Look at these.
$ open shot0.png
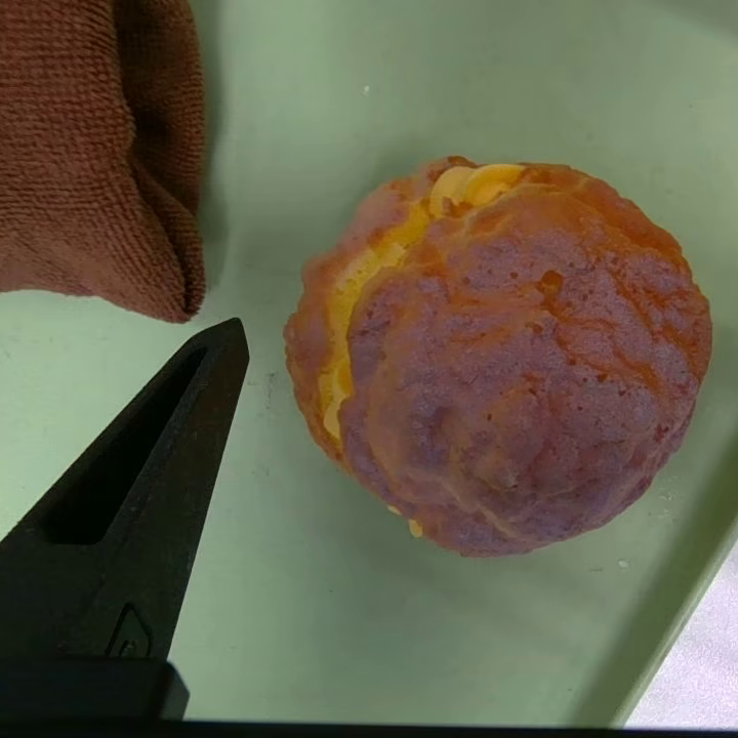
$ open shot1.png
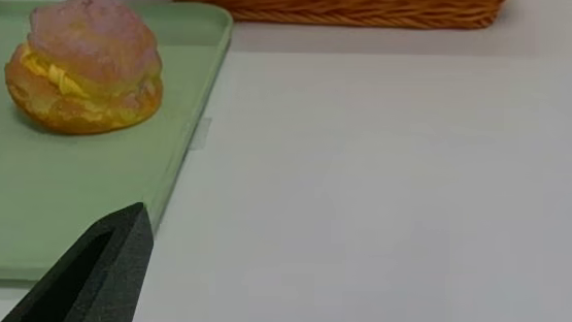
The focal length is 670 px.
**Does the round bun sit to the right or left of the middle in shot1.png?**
Left

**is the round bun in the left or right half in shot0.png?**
Right

